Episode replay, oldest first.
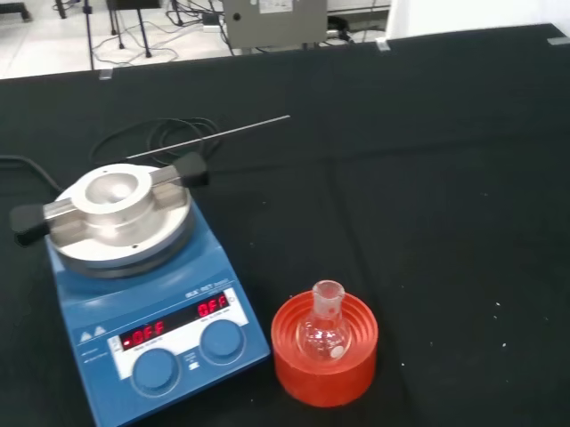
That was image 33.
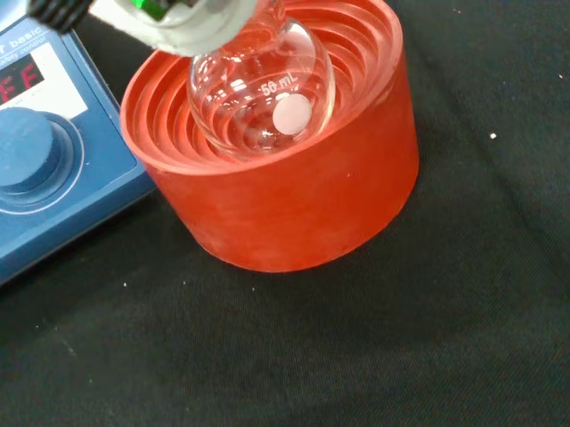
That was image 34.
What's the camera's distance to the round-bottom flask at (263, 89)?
The camera is separated from the round-bottom flask at (263, 89) by 16 cm.
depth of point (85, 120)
The z-distance from the camera to point (85, 120) is 21 cm.
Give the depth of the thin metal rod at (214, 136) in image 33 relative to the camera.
The camera sees the thin metal rod at (214, 136) in image 33 at a depth of 80 cm.
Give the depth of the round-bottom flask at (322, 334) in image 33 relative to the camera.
From where the picture was taken, the round-bottom flask at (322, 334) in image 33 is about 47 cm away.
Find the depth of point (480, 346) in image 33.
The camera is separated from point (480, 346) in image 33 by 52 cm.
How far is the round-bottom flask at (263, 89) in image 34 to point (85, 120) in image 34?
Going straight from the round-bottom flask at (263, 89) in image 34 to point (85, 120) in image 34 covers 8 cm.
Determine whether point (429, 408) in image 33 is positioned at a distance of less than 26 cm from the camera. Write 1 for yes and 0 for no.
0
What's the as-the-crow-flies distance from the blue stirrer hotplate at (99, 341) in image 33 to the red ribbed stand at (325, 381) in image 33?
The real-world distance between the blue stirrer hotplate at (99, 341) in image 33 and the red ribbed stand at (325, 381) in image 33 is approximately 20 cm.
